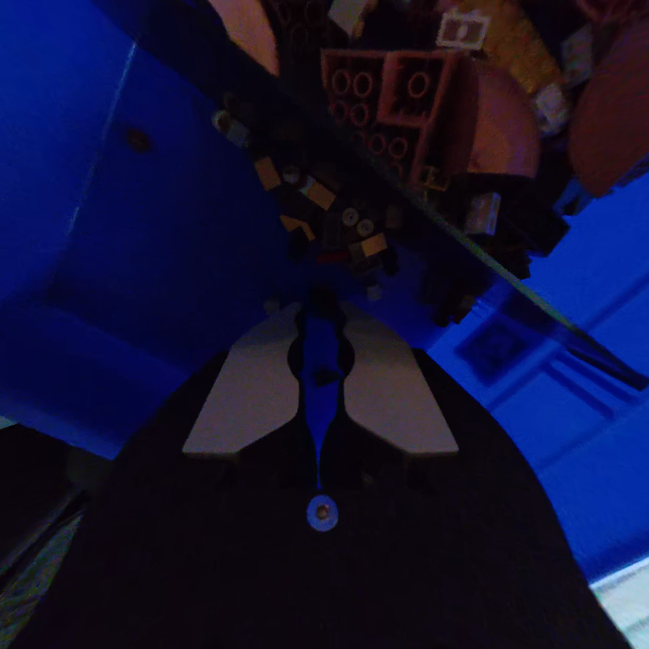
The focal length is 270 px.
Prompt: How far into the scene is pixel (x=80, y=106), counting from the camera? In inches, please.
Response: About 3.9 inches.

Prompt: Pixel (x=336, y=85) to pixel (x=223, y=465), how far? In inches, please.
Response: About 4.8 inches.

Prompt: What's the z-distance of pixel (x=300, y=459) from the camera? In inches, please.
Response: About 6.0 inches.

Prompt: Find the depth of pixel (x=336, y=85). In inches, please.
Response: About 3.7 inches.

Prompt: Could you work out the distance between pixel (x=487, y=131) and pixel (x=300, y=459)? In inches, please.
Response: About 6.5 inches.

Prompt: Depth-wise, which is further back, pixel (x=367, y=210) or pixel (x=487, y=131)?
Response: Pixel (x=367, y=210).

